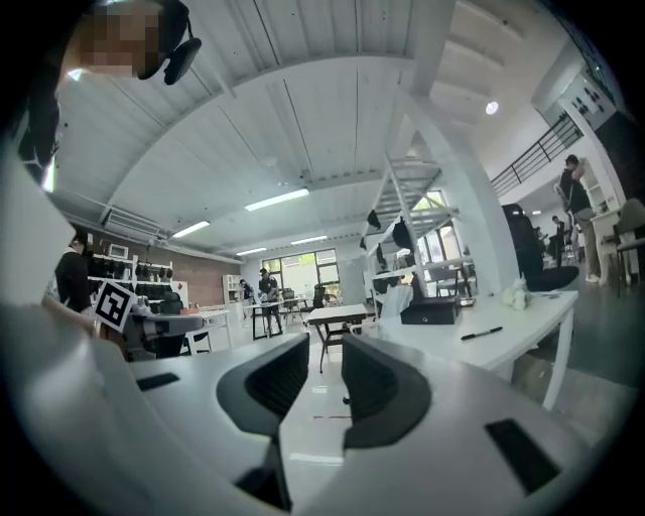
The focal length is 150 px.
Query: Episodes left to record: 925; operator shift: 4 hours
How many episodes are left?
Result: 925 episodes
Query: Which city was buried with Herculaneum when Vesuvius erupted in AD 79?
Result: Pompeii
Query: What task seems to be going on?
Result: No clear task; the gripper is empty.
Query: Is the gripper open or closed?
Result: Open, with nothing between the fingers.
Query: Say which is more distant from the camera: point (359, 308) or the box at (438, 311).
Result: Point (359, 308)
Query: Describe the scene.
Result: A fisheye view shows a large, bright room with a white ceiling, long ceiling lights, white tables and several people standing around. Two dark gripper fingers are at the bottom, with a white table holding a black pen to the right. A black and white square marker is on the left, and a railing runs along an upper level on the right.
